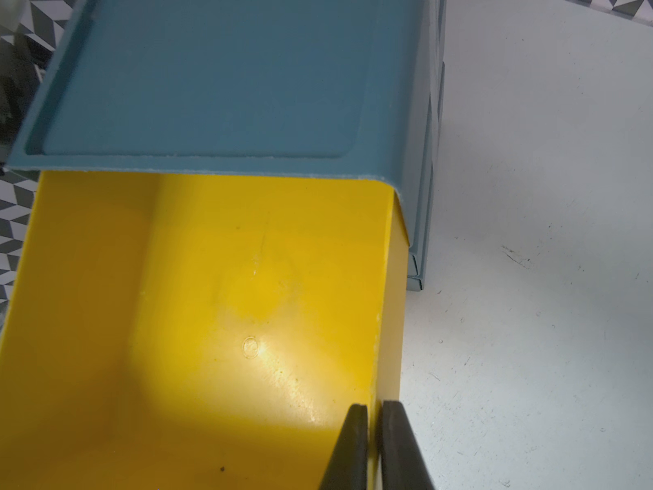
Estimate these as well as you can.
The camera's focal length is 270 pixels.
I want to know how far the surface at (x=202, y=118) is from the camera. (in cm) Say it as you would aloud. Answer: eleven centimetres
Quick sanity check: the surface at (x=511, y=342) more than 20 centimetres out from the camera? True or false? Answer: true
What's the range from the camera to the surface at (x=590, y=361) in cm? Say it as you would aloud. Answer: twenty-three centimetres
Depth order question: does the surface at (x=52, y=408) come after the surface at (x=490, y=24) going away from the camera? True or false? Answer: false
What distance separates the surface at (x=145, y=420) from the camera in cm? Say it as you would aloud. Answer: seventeen centimetres
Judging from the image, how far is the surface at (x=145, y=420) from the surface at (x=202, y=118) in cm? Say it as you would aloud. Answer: seventeen centimetres
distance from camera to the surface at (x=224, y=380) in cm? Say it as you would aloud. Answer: sixteen centimetres
